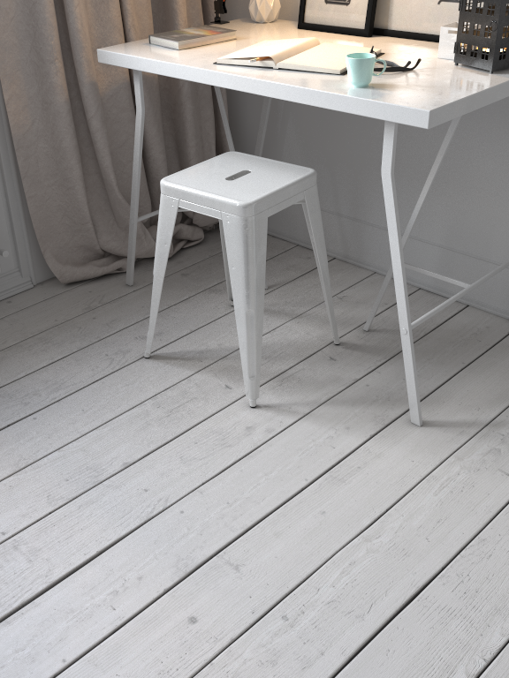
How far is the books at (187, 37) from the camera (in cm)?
226.1
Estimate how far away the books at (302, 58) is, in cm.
198.2
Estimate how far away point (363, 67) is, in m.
1.680
